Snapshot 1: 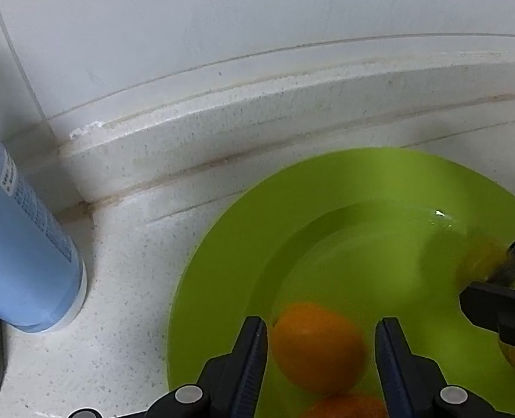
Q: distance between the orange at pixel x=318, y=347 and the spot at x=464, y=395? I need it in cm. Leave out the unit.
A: 4.7
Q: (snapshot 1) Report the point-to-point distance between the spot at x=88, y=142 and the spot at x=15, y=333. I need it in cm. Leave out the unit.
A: 11.8
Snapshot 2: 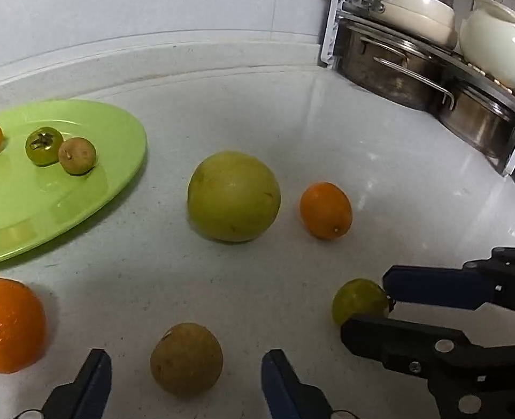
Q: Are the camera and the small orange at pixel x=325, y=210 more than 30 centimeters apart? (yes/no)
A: no
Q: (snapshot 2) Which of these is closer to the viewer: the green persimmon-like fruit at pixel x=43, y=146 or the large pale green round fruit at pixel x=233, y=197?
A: large pale green round fruit
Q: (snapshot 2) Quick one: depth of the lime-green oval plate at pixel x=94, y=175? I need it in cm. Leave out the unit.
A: 19.5
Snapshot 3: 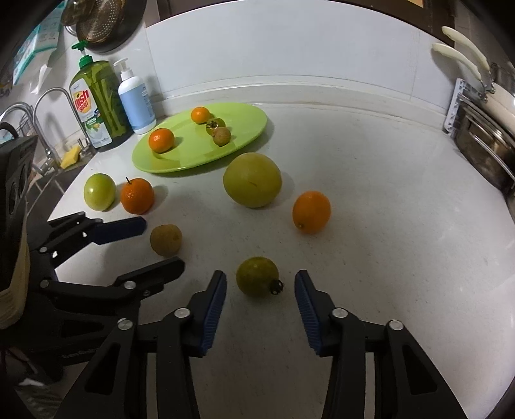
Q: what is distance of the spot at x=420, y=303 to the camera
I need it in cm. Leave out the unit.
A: 11.3
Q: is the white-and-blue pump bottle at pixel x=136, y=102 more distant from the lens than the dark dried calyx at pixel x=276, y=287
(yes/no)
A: yes
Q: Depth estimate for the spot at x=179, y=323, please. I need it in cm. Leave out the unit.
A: 6.8
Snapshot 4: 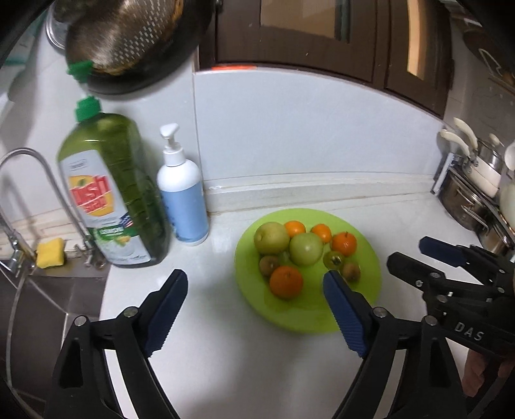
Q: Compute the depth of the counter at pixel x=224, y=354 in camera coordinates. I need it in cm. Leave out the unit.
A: 18.6
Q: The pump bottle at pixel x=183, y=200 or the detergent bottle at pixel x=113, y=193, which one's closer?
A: detergent bottle
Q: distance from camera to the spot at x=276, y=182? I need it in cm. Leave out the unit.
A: 36.6
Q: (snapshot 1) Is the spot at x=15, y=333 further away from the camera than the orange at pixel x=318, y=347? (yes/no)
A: yes
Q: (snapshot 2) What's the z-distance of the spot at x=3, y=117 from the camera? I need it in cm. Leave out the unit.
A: 24.1
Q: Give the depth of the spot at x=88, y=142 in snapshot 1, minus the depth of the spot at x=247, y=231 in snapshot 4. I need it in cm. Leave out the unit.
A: -11.5
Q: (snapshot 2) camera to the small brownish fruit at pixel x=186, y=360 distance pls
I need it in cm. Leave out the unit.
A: 10.3
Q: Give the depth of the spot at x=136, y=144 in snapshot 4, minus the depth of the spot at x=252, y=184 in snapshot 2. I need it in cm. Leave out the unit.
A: 3.0
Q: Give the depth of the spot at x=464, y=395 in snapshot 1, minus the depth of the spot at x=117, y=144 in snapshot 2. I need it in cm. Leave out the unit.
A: -15.8
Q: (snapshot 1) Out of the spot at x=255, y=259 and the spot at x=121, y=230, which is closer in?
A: spot at x=255, y=259
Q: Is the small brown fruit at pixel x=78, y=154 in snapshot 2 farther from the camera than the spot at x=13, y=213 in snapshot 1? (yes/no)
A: yes
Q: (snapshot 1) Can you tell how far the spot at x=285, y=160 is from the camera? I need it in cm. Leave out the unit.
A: 23.2
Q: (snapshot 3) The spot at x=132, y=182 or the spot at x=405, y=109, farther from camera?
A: spot at x=405, y=109
